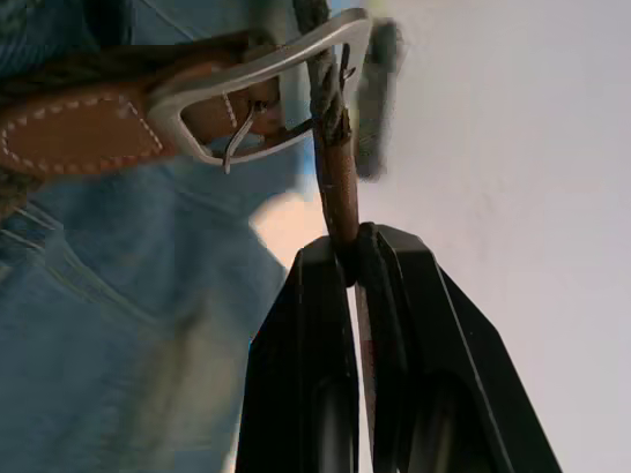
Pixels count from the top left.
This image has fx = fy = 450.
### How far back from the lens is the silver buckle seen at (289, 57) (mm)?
77 millimeters from the camera.

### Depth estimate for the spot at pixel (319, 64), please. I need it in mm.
75 millimeters.

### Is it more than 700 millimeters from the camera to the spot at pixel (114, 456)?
no

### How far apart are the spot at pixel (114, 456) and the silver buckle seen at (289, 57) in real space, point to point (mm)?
About 281 millimeters, straight-line.

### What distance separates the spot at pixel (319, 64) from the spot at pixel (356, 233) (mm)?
Straight line: 31 millimeters.

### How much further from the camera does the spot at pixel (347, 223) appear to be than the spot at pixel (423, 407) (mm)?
That's about 24 millimeters.

